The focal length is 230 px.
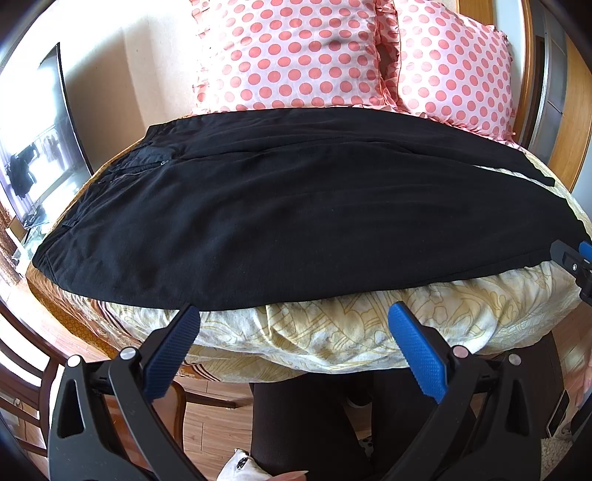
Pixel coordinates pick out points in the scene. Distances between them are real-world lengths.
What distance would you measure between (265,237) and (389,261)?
0.296 feet

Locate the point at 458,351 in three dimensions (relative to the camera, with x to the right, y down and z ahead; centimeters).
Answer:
(6.1, 4.1, 6.2)

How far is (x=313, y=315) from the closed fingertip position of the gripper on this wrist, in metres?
0.015

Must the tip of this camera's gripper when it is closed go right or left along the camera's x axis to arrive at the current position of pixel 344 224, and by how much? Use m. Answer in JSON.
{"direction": "right", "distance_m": 0.038}

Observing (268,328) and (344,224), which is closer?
(268,328)

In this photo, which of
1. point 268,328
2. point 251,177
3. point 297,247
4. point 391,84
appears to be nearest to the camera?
point 268,328

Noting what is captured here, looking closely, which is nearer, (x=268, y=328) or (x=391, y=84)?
(x=268, y=328)

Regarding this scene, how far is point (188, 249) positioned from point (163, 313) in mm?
54

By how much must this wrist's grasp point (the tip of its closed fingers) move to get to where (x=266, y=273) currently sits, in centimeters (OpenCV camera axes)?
(-1.8, -1.5, 1.5)

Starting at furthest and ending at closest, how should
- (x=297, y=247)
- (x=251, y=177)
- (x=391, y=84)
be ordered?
(x=391, y=84), (x=251, y=177), (x=297, y=247)

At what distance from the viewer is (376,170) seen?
0.740 feet

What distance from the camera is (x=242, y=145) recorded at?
0.267 m

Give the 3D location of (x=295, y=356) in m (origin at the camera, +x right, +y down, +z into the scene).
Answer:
(0.000, 0.080, 0.146)

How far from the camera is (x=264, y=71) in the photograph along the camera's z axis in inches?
15.90

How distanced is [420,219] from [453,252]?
0.043 meters

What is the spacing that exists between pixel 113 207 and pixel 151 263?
0.139 meters

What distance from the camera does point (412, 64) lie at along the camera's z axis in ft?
1.236

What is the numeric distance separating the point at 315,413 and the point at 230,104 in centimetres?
63.3

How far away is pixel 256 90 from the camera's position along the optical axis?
0.433 metres

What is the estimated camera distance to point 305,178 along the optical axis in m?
0.218

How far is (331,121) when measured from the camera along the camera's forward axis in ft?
1.180

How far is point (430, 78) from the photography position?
0.369 metres

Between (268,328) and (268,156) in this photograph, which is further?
(268,156)

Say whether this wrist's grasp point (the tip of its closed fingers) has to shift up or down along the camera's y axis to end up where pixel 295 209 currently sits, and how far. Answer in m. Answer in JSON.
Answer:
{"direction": "up", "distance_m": 0.061}

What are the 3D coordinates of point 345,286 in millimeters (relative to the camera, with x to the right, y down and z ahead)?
(30, 27, 133)

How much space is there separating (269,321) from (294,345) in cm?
2.3

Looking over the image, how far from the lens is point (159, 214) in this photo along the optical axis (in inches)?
7.77
